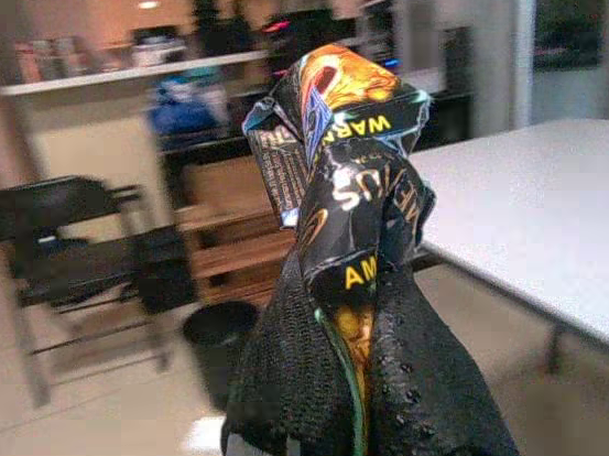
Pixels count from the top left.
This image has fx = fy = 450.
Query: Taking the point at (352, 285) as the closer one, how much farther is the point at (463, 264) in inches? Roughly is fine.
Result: 17
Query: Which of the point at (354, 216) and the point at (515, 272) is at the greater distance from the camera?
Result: point at (515, 272)
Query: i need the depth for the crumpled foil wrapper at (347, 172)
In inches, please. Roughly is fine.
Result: 3
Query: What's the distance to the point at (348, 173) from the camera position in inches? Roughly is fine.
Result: 3
